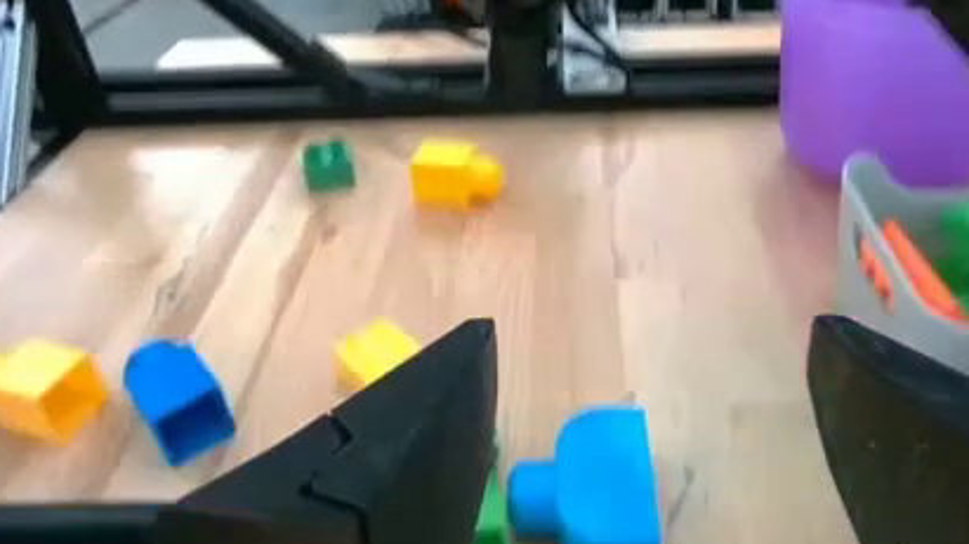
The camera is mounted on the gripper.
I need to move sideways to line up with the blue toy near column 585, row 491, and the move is 0.7 cm to the left.
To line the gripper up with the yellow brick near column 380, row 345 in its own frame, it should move 10.7 cm to the left and 13.5 cm down.
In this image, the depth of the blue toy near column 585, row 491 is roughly 29.3 cm.
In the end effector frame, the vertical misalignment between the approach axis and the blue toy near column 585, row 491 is 14.7 cm down.
